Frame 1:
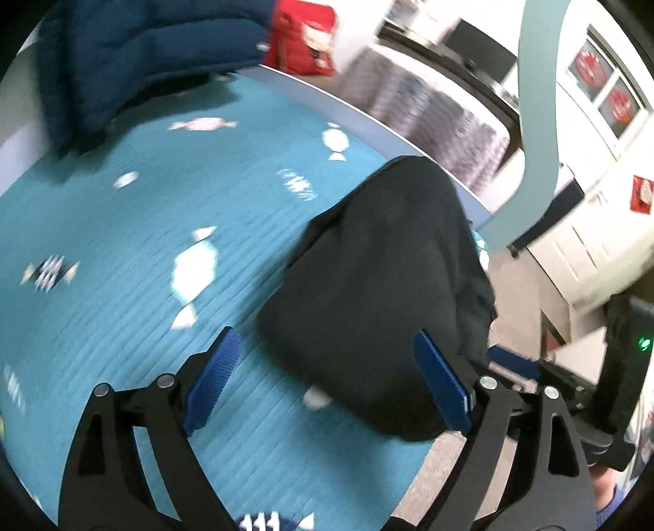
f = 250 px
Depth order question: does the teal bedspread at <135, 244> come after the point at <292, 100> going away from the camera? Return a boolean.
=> false
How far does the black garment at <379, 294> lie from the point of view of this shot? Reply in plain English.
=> I'd estimate 23 centimetres.
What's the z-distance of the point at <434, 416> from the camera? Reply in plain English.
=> It's about 23 centimetres away.
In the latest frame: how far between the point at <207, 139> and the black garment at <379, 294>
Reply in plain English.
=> Looks like 55 centimetres.
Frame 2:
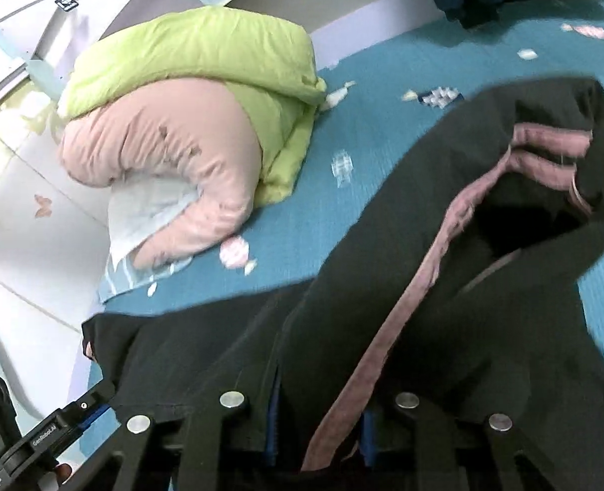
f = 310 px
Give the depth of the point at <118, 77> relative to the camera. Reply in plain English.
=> Looks like 50 centimetres.
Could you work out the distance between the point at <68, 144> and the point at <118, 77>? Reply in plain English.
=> Looks like 21 centimetres.
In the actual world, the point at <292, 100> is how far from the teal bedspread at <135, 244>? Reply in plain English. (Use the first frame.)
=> 64 centimetres
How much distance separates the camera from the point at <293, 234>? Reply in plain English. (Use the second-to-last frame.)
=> Estimated at 45 centimetres.
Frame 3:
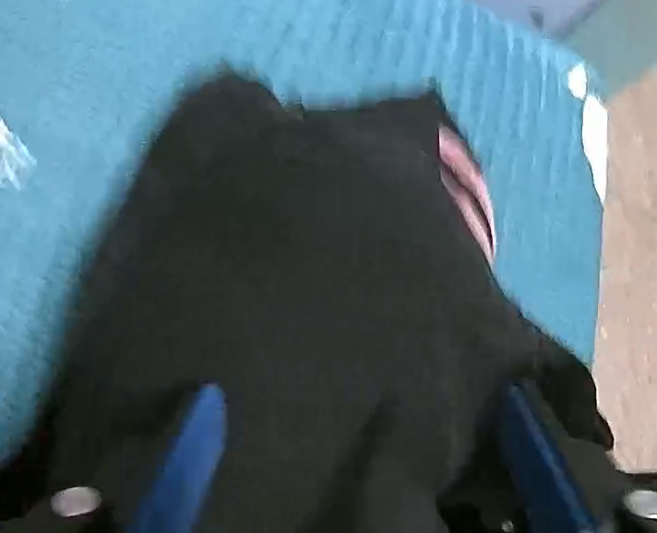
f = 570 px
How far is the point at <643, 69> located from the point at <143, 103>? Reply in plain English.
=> roughly 48 centimetres
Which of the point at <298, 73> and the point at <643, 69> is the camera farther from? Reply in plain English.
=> The point at <643, 69> lies farther out.
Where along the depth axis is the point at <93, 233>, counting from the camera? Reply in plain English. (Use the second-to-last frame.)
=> 95 centimetres, roughly.
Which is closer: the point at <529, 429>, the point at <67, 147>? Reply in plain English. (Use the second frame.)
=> I'd say the point at <529, 429>.
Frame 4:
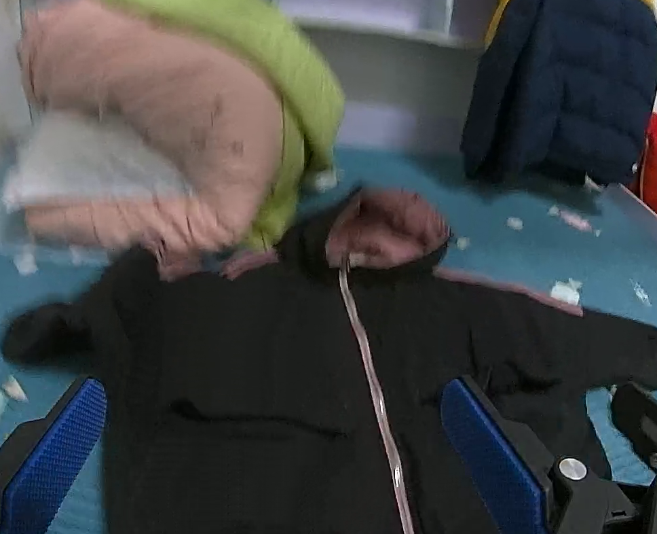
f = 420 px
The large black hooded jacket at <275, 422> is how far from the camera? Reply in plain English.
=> Roughly 44 centimetres from the viewpoint.
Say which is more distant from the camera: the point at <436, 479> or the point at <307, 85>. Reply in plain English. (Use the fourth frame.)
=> It's the point at <307, 85>.
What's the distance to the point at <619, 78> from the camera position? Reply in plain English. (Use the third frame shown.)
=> The depth is 52 centimetres.
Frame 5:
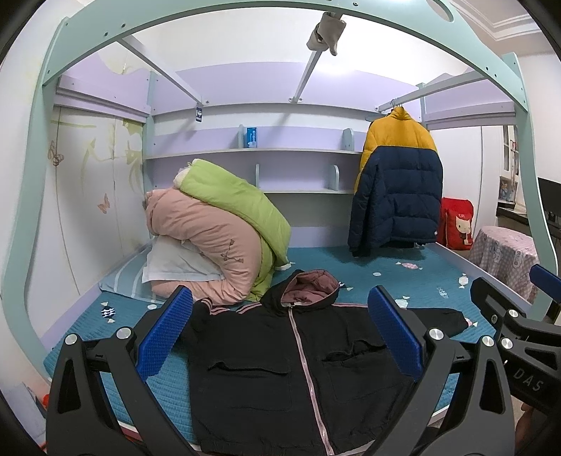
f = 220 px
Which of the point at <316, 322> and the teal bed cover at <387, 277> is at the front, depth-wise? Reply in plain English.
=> The point at <316, 322> is the nearer one.
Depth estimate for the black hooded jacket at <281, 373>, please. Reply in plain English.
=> 48 centimetres.
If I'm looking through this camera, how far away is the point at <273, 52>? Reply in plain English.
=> It's 105 centimetres away.
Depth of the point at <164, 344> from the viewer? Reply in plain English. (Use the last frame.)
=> Roughly 8 centimetres.
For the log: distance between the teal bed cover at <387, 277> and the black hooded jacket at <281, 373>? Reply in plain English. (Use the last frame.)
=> Straight line: 77 centimetres.
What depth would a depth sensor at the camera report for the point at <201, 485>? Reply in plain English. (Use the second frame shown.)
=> 4 centimetres or so.
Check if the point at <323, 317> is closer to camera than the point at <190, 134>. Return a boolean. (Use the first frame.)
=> true
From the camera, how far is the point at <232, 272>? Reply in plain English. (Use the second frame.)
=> I'd say 60 centimetres.
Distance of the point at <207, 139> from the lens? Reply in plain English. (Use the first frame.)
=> The point at <207, 139> sits about 50 centimetres away.
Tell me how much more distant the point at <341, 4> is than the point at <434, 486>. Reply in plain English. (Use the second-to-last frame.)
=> Roughly 58 centimetres farther from the camera.
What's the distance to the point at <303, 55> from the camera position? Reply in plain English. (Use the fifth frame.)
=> Somewhere near 106 centimetres.
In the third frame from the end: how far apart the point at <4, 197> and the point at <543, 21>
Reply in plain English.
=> Around 49 centimetres.
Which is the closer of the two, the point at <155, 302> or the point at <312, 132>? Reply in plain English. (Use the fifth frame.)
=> Should be the point at <155, 302>.
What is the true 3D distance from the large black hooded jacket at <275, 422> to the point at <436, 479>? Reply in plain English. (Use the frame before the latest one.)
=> It comes to 19 centimetres.
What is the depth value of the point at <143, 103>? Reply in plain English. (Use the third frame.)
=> Roughly 37 centimetres.
